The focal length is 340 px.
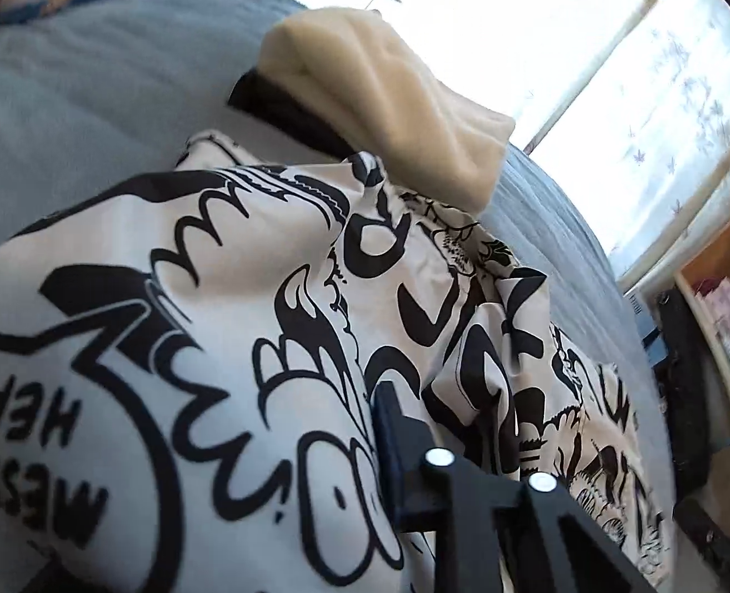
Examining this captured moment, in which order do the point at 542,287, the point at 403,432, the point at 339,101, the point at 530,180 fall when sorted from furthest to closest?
the point at 530,180 → the point at 339,101 → the point at 542,287 → the point at 403,432

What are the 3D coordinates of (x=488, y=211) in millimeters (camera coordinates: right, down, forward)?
(163, -112, 419)

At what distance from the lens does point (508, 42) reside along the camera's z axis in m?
0.84

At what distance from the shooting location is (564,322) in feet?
1.25

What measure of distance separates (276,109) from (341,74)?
2.44 inches

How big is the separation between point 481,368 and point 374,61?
0.28 metres

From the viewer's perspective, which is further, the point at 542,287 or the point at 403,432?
the point at 542,287

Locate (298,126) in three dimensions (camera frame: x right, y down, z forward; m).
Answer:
(-0.052, -0.141, 0.254)

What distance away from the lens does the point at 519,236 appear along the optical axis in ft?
1.47

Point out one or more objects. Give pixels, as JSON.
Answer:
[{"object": "black bag", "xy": [683, 374]}, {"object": "grey bed", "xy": [5, 124]}]

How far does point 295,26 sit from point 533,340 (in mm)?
282

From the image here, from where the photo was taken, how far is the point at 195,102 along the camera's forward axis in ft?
0.71

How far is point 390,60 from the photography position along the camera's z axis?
272 millimetres

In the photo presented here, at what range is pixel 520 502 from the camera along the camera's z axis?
64mm

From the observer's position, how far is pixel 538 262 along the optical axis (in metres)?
0.44

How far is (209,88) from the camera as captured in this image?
9.31 inches

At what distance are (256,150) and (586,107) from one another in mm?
1223

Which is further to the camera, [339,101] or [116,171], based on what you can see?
[339,101]
